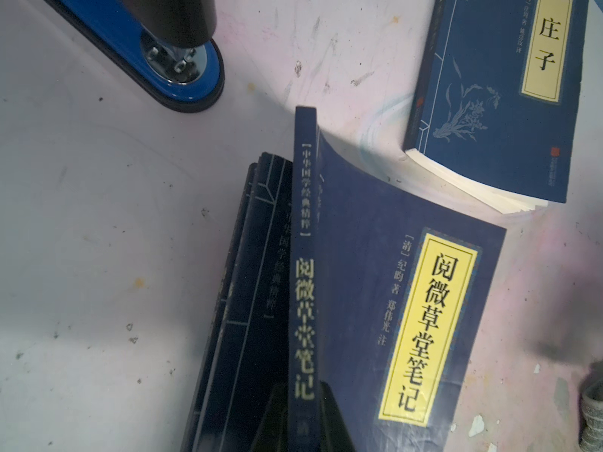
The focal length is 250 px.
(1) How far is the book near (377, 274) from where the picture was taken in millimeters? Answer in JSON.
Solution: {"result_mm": 118}
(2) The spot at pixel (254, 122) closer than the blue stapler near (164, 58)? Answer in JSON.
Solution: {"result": false}
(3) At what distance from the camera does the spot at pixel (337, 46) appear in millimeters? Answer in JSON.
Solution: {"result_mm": 172}
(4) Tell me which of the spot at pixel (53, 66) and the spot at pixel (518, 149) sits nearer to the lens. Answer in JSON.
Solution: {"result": "spot at pixel (53, 66)"}
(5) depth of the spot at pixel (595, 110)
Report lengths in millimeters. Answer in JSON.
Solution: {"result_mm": 304}
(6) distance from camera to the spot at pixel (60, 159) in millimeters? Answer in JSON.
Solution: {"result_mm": 115}
